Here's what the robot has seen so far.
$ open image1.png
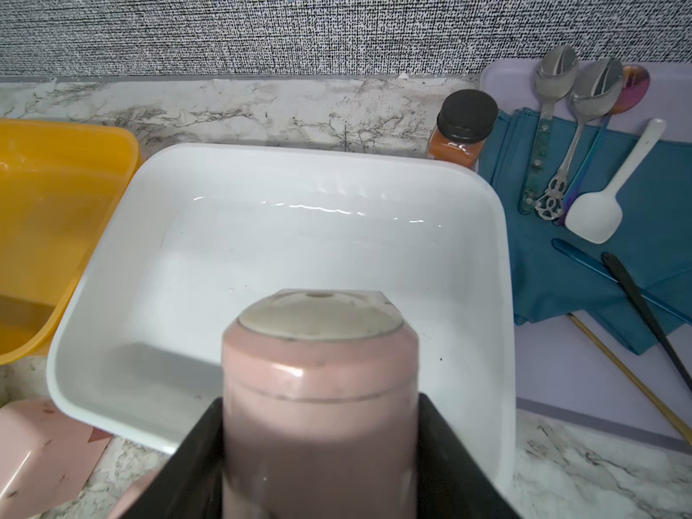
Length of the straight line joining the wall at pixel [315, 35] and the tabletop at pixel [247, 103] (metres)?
0.135 m

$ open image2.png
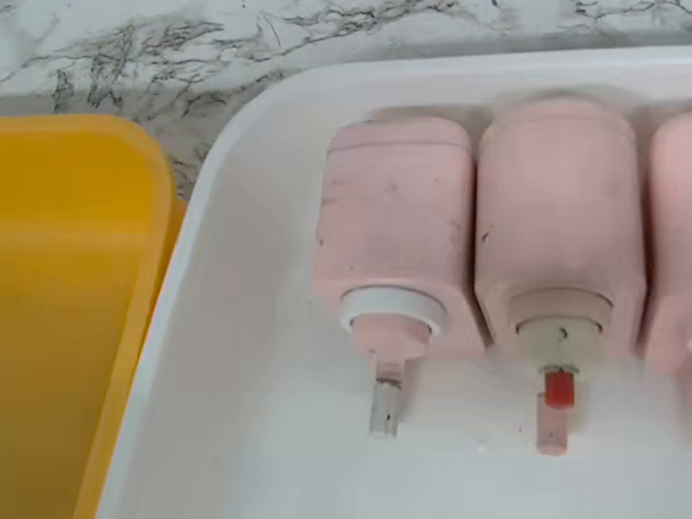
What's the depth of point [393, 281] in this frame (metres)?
0.221 m

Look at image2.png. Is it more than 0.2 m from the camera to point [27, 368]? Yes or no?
Yes

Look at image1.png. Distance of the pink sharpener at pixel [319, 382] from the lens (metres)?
0.062 m

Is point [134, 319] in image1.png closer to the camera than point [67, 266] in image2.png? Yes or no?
Yes

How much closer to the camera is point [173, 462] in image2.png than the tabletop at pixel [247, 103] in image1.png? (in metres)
0.164 m

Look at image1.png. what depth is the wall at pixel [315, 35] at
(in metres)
0.416 m

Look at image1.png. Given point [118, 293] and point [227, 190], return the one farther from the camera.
Point [227, 190]

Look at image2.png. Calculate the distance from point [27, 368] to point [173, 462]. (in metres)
0.145 m

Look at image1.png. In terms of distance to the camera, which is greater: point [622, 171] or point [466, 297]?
Point [622, 171]

